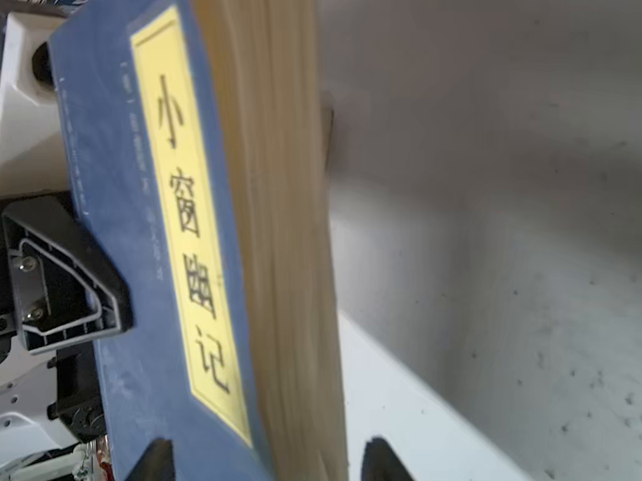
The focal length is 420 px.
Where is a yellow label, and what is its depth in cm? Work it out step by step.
Pixel: (159, 47)
Edges: (154, 18), (224, 421)
Apparent size = sqrt((224 - 154)^2 + (421 - 18)^2) = 409 px
Physical size: about 9.4 cm
Depth = focal length * physical size / apparent size = 420 * 9.4 / 409 = 9.7 cm
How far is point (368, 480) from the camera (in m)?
0.09
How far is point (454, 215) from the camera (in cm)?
17.7
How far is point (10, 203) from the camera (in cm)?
18.0
